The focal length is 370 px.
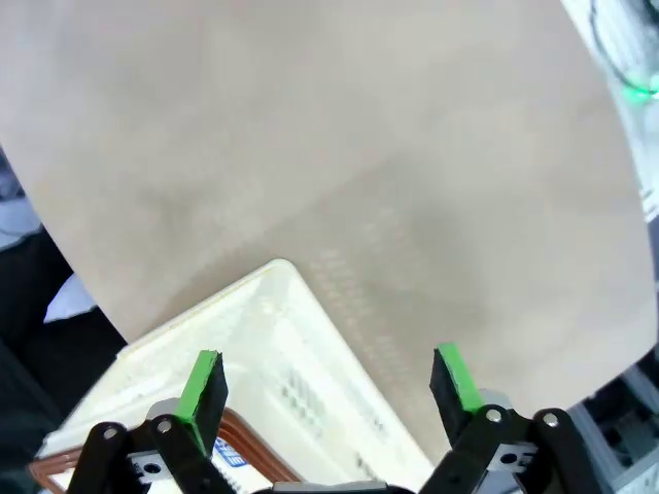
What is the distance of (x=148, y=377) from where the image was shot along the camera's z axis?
0.853 feet

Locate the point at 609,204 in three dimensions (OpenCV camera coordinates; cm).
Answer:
(29.6, -5.2, 31.3)

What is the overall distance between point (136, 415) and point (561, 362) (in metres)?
0.445

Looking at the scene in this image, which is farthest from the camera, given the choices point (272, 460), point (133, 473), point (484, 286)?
point (484, 286)

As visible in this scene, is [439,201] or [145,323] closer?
[439,201]

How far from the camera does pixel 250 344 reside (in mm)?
216

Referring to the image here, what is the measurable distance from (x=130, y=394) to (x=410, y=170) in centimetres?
29.4

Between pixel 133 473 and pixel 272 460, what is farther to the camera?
pixel 272 460

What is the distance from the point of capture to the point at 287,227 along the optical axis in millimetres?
338

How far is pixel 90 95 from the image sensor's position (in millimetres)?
297

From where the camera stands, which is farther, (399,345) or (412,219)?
(399,345)

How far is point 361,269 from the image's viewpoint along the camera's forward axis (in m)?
0.348

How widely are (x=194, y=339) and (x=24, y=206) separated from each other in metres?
1.530

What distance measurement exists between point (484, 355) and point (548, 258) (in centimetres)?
12.6

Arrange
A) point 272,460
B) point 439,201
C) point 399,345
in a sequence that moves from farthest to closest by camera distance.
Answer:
1. point 399,345
2. point 439,201
3. point 272,460

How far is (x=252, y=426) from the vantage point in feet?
0.545

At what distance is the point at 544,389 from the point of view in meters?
0.395

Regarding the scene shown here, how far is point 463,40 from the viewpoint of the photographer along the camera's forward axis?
27.3cm

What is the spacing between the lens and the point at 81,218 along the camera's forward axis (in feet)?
1.122

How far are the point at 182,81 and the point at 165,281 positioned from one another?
0.199 metres

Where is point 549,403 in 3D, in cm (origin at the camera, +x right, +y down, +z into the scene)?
(29.0, 19.8, 40.3)

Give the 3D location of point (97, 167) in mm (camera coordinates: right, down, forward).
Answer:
(-235, -88, 323)

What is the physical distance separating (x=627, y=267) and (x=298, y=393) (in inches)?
15.34
